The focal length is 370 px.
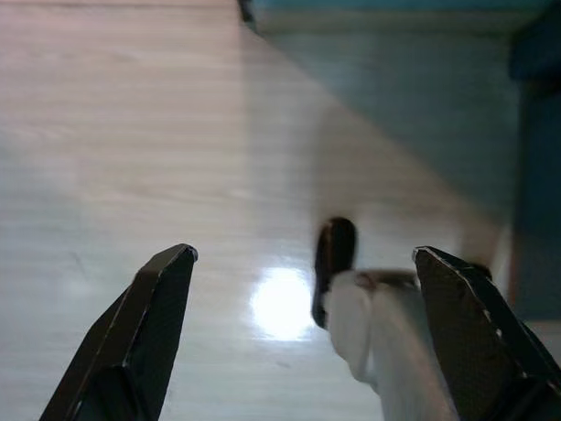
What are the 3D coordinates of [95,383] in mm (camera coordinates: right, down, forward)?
(-32, 30, 64)

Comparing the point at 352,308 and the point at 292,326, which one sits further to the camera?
the point at 292,326

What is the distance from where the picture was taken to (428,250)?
105 millimetres

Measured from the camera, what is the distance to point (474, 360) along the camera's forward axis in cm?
7.7

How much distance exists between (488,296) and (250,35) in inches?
23.53

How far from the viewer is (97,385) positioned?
0.064 meters

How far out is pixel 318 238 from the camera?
24.56 inches

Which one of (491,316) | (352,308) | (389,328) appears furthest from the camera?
(352,308)

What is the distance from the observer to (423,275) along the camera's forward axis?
108mm

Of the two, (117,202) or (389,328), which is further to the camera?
(117,202)

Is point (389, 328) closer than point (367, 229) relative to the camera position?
Yes

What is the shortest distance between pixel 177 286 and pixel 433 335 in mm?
68

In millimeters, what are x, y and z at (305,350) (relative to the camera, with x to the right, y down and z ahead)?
(43, 242, 643)

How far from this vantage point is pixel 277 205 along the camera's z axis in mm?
619

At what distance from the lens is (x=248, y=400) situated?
2.143 ft

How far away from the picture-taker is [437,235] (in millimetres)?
635

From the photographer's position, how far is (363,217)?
2.043ft

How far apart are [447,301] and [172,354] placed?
0.068 m

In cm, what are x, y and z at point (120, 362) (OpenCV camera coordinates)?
(-2.8, 2.7, 6.6)

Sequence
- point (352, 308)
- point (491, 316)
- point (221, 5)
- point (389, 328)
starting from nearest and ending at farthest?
point (491, 316), point (389, 328), point (352, 308), point (221, 5)
